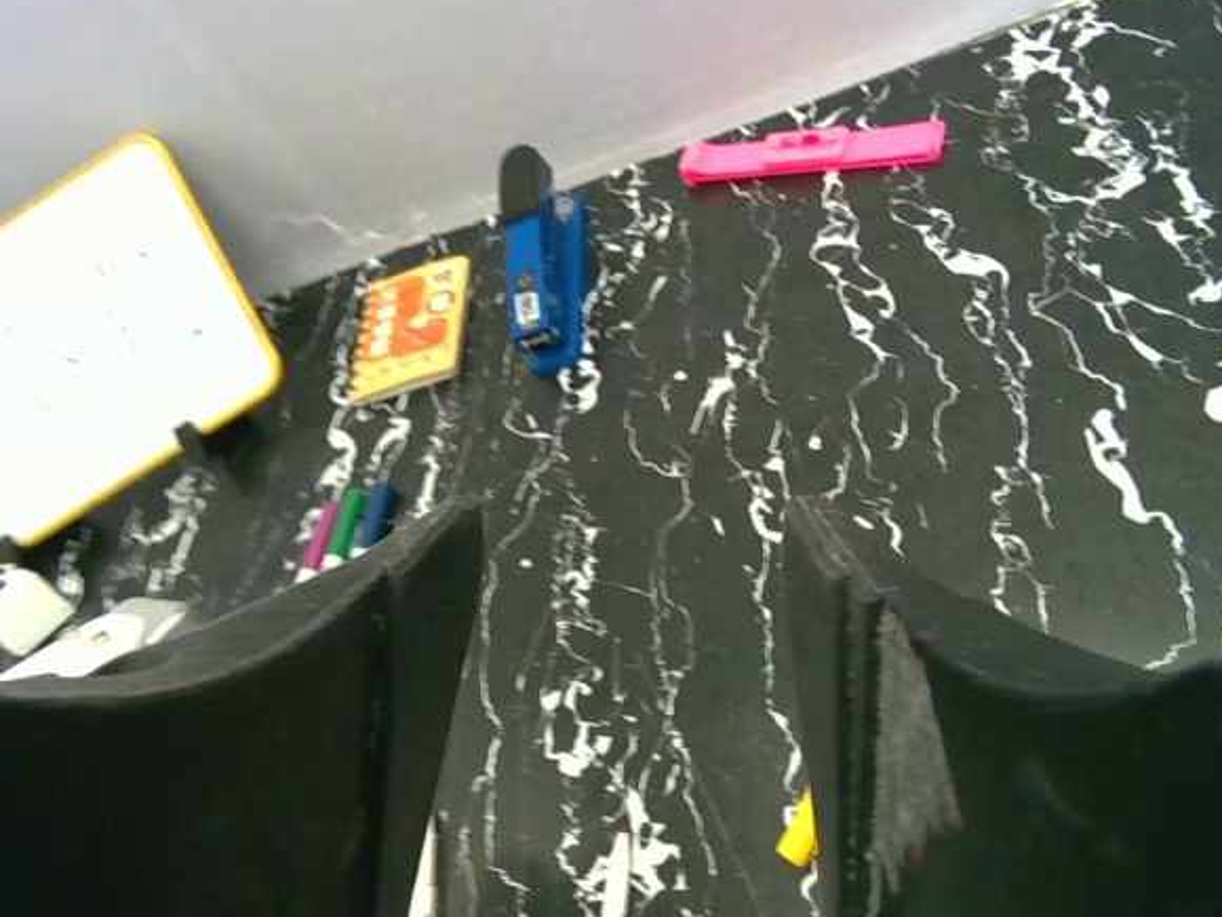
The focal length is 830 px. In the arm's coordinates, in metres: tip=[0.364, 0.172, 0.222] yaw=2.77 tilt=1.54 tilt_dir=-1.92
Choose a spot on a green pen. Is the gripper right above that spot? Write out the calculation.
Green pen: pixel (352, 500)
Spot straight below the gripper: (878, 776)
Gap right in the picture ≈ -0.272 m
Gap up in the picture ≈ 0.176 m
Picture right, in the arm's axes = (cos(yaw), sin(yaw)) = (cos(2.77), sin(2.77)) = (-0.932, 0.363)
Picture up, in the arm's axes = (-sin(yaw), cos(yaw)) = (-0.363, -0.932)
Move = gap right × picture right + gap up × picture up = -0.272 × (-0.932, 0.363) + 0.176 × (-0.363, -0.932) = (0.190, -0.263) m
Target = tip + move = (0.364, 0.172) + (0.190, -0.263) = (0.554, -0.091) m
Distance to move = √(0.190² + (-0.263)²) = 0.324 m
Lined up (within 0.02 m)? 0.324 ≥ 0.02, so no
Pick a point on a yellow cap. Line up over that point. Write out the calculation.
Yellow cap: pixel (797, 844)
Spot straight below the gripper: (878, 776)
Gap right in the picture ≈ -0.031 m
Gap up in the picture ≈ -0.021 m
Picture right, in the arm's axes = (cos(yaw), sin(yaw)) = (cos(2.77), sin(2.77)) = (-0.932, 0.363)
Picture up, in the arm's axes = (-sin(yaw), cos(yaw)) = (-0.363, -0.932)
Move = gap right × picture right + gap up × picture up = -0.031 × (-0.932, 0.363) + (-0.021) × (-0.363, -0.932) = (0.037, 0.008) m
Target = tip + move = (0.364, 0.172) + (0.037, 0.008) = (0.401, 0.180) m
Distance to move = √(0.037² + 0.008²) = 0.038 m
Lined up already (within 0.02 m)? 0.038 ≥ 0.02, so no
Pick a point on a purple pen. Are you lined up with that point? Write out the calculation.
Purple pen: pixel (321, 547)
Spot straight below the gripper: (878, 776)
Gap right in the picture ≈ -0.288 m
Gap up in the picture ≈ 0.151 m
Picture right, in the arm's axes = (cos(yaw), sin(yaw)) = (cos(2.77), sin(2.77)) = (-0.932, 0.363)
Picture up, in the arm's axes = (-sin(yaw), cos(yaw)) = (-0.363, -0.932)
Move = gap right × picture right + gap up × picture up = -0.288 × (-0.932, 0.363) + 0.151 × (-0.363, -0.932) = (0.214, -0.245) m
Target = tip + move = (0.364, 0.172) + (0.214, -0.245) = (0.578, -0.073) m
Distance to move = √(0.214² + (-0.245)²) = 0.325 m
Lined up (within 0.02 m)? 0.325 ≥ 0.02, so no
